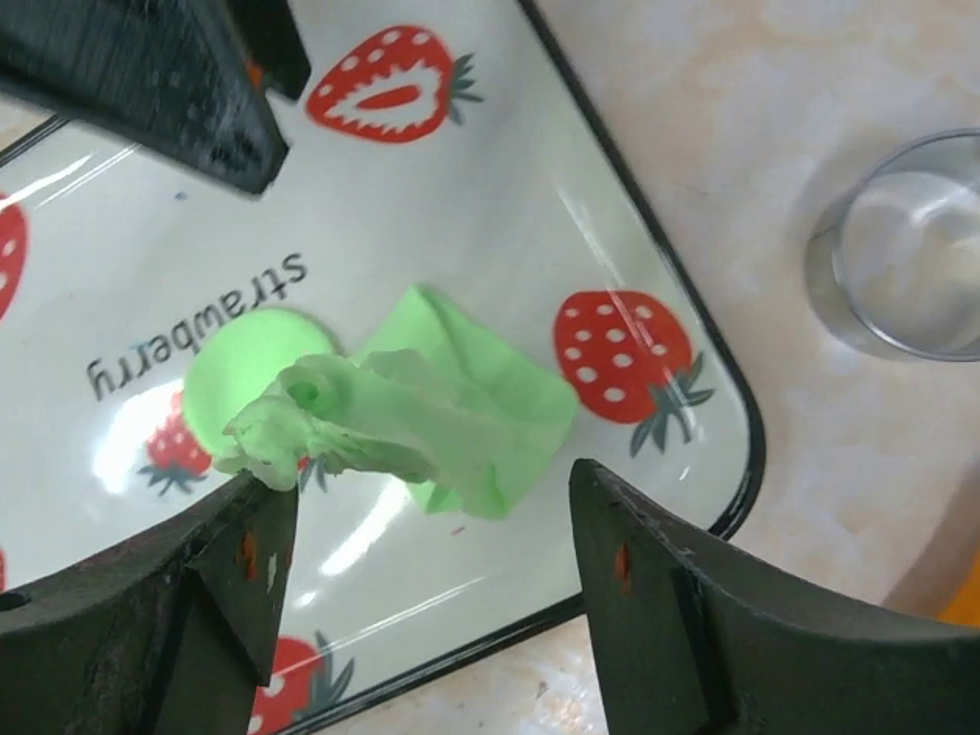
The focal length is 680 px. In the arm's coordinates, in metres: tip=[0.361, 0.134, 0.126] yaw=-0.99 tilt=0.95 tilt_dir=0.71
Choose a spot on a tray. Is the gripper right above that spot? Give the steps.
Tray: pixel (7, 440)
Going straight down, the gripper lands at: (486, 451)
Offset right in the picture ≈ -0.212 m
Offset up in the picture ≈ 0.003 m
Picture right, in the arm's axes = (cos(yaw), sin(yaw)) = (cos(-0.99), sin(-0.99)) = (0.549, -0.836)
Picture up, in the arm's axes = (-sin(yaw), cos(yaw)) = (0.836, 0.549)
Move = offset right * picture right + offset up * picture up = -0.212 * (0.549, -0.836) + 0.003 * (0.836, 0.549) = (-0.114, 0.179) m
Target = tip + move = (0.361, 0.134) + (-0.114, 0.179) = (0.247, 0.313) m
Distance to move = sqrt((-0.114)^2 + 0.179^2) = 0.212 m
Lined up (within 0.02 m)? 0.212 >= 0.02, so no
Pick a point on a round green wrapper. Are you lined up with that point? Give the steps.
Round green wrapper: pixel (269, 336)
Going straight down, the gripper lands at: (486, 451)
Offset right in the picture ≈ -0.087 m
Offset up in the picture ≈ 0.045 m
Picture right, in the arm's axes = (cos(yaw), sin(yaw)) = (cos(-0.99), sin(-0.99)) = (0.549, -0.836)
Picture up, in the arm's axes = (-sin(yaw), cos(yaw)) = (0.836, 0.549)
Move = offset right * picture right + offset up * picture up = -0.087 * (0.549, -0.836) + 0.045 * (0.836, 0.549) = (-0.010, 0.097) m
Target = tip + move = (0.361, 0.134) + (-0.010, 0.097) = (0.351, 0.231) m
Distance to move = sqrt((-0.010)^2 + 0.097^2) = 0.098 m
Lined up (within 0.02 m)? 0.098 >= 0.02, so no
